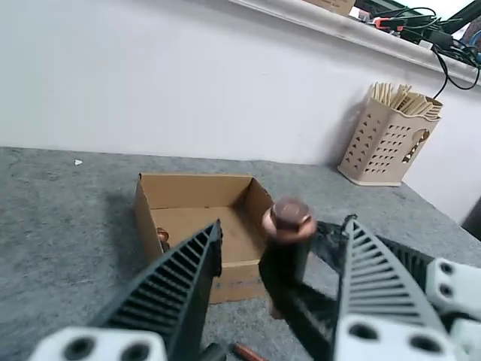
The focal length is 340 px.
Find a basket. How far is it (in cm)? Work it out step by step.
Location: (389, 138)
Opposite edges: (369, 185), (402, 113)
Span in the image = sqrt((402 - 369)^2 + (185 - 113)^2) = 79 px
Real span: about 15.6 cm
Depth = focal length * real span / span in the image = 340 * 15.6 / 79 = 67.1 cm
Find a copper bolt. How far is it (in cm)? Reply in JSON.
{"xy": [241, 350], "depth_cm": 28.8}
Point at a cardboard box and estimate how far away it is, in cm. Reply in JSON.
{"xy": [179, 203], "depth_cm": 42.9}
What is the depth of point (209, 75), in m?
0.50
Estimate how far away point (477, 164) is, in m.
0.89
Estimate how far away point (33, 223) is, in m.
0.34
